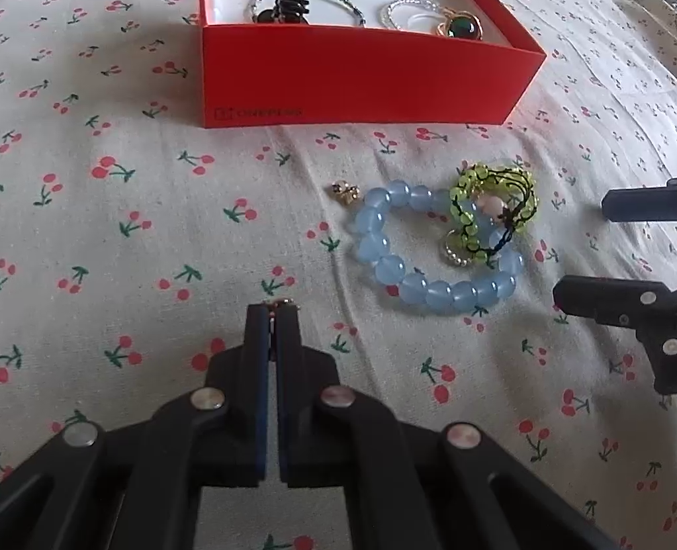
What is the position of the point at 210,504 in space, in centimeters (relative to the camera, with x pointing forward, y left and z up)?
(10.5, 3.5, -7.1)

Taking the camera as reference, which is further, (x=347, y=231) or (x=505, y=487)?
(x=347, y=231)

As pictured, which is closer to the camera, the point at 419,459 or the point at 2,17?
the point at 419,459

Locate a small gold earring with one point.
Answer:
[280,304]

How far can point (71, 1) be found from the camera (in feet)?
0.612

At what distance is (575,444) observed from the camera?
0.133 metres

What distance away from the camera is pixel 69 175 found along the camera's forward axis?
135 millimetres

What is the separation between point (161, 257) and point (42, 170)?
7.1 centimetres

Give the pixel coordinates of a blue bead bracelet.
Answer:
[419, 293]

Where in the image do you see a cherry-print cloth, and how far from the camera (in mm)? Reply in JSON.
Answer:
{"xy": [22, 230], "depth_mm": 122}

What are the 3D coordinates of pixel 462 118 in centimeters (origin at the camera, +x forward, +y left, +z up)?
(20.8, -7.1, 8.4)

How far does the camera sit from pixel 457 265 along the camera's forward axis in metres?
0.168

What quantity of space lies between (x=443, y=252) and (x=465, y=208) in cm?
2.3

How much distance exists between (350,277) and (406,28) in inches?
5.48

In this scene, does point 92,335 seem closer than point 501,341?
Yes

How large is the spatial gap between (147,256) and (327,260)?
0.065 m

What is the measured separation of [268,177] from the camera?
0.528ft

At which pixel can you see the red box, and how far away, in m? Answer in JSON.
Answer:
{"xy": [353, 78], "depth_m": 0.164}

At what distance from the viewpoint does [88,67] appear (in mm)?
167

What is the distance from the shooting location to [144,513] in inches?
1.91

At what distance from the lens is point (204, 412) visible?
7.3 centimetres

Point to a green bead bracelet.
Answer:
(486, 190)
